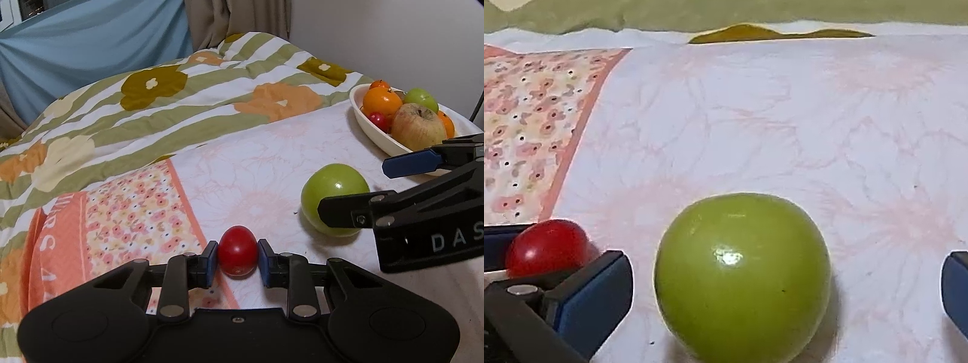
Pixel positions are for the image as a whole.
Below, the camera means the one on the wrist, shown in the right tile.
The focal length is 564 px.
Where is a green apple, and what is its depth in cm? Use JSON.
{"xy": [743, 281], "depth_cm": 15.2}
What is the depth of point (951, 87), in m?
0.245
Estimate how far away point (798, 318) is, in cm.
15.5
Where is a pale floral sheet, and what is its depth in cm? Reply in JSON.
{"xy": [887, 145], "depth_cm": 23.1}
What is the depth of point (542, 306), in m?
0.094
